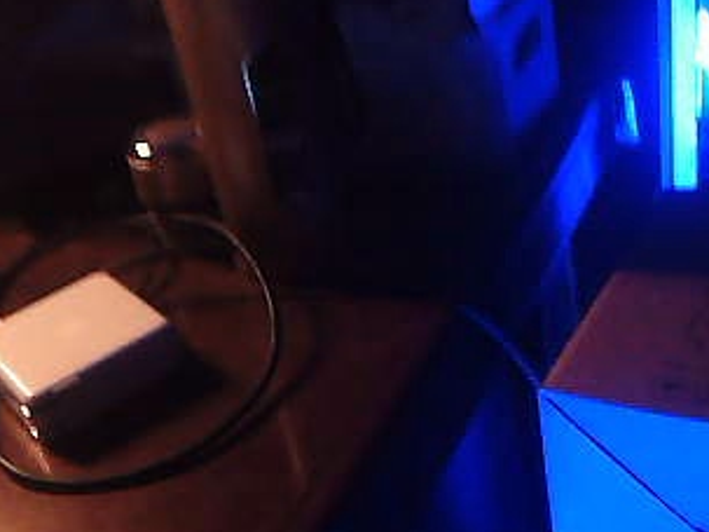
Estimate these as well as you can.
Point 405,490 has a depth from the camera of 0.456 m.
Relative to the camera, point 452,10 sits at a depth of 0.591 m.
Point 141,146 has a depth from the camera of 0.603 m.
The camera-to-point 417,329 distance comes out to 0.508 m.
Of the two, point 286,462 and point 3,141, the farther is point 3,141.
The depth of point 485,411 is 0.606 m.
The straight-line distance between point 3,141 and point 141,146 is 0.210 m.
